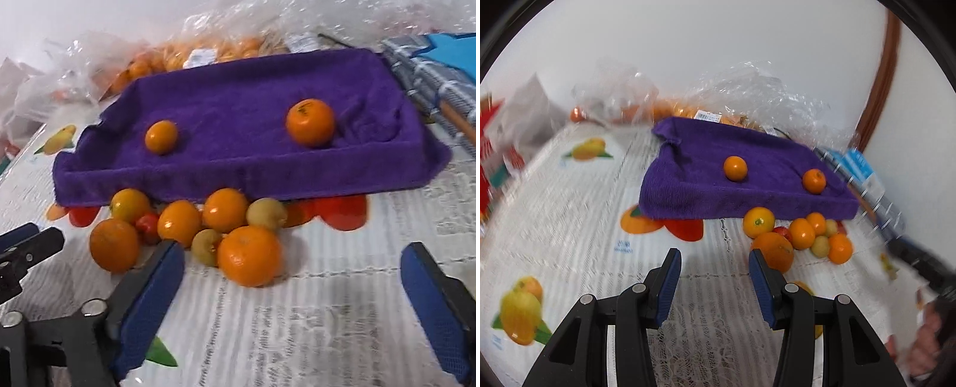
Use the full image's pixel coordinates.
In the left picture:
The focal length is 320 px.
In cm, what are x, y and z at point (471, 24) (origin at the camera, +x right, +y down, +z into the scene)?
(35.7, -26.1, 34.3)

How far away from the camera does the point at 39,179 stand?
1.214ft

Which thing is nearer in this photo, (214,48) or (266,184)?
(266,184)

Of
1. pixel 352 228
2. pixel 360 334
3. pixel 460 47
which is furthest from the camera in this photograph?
pixel 460 47

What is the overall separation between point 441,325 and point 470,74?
1.003 feet

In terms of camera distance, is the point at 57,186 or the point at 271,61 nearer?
the point at 57,186

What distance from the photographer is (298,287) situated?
0.19 m

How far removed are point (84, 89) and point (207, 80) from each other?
8.13 inches

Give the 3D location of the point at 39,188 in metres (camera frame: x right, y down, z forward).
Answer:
(-0.259, 0.002, 0.354)

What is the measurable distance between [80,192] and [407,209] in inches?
11.44

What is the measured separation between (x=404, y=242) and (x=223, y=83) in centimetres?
30.5

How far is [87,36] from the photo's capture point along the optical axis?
15.93 inches

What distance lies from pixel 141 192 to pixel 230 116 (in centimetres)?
14.0

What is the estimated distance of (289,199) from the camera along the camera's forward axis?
0.24 m

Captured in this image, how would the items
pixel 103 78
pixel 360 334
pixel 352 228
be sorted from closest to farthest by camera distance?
pixel 360 334 → pixel 352 228 → pixel 103 78

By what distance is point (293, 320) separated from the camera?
0.18m

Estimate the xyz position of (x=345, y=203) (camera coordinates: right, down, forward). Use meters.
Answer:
(0.081, 0.008, 0.230)

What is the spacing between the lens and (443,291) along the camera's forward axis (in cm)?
7.3

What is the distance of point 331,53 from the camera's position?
354 millimetres

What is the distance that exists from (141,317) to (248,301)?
122mm

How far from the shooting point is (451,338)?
0.06 metres

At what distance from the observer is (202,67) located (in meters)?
0.40

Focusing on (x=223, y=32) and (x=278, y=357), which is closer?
(x=278, y=357)
